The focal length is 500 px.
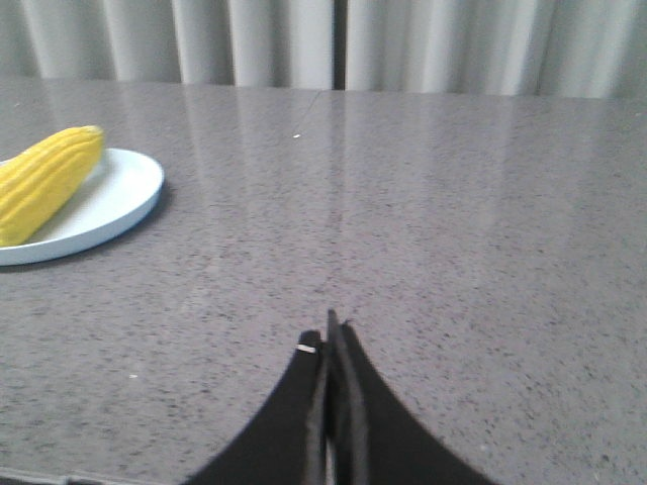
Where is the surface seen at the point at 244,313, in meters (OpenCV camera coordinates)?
(-0.047, 0.052, 0.310)

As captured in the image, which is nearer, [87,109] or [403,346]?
[403,346]

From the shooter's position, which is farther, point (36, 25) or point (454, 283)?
point (36, 25)

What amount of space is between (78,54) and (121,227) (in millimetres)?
572

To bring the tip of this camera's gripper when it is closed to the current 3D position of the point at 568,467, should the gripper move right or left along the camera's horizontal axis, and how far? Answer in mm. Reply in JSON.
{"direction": "right", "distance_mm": 106}

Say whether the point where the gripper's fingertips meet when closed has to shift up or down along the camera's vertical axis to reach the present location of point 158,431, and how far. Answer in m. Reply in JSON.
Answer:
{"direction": "down", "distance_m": 0.063}

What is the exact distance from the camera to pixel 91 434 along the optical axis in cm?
23.6

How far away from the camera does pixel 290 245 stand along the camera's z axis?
0.38m

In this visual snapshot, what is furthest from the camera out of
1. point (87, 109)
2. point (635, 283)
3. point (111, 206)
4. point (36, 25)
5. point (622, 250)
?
point (36, 25)

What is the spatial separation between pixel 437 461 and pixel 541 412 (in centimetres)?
21.1

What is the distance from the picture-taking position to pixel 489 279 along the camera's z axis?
33.8 centimetres

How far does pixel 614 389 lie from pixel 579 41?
58.9 centimetres

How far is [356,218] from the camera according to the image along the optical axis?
41.1cm

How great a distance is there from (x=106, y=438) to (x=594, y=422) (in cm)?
23.1

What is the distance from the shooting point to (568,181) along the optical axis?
46.7 cm

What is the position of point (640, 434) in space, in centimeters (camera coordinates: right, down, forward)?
(14.9, 9.5, 23.3)

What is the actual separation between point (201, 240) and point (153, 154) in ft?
0.66

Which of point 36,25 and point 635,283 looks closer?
point 635,283

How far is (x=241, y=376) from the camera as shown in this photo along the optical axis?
26.6 centimetres

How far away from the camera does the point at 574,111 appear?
64.4 centimetres

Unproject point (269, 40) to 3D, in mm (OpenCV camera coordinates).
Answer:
(-77, -289, 760)

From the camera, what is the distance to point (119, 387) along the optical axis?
261 millimetres

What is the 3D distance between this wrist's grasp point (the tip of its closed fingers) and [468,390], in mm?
166

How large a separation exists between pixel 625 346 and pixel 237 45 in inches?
25.77

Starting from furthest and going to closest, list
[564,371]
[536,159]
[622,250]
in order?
[536,159] → [622,250] → [564,371]

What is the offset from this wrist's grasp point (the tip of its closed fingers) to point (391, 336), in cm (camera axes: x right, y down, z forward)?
(3.9, 3.0, 17.4)

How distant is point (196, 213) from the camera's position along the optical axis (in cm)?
42.2
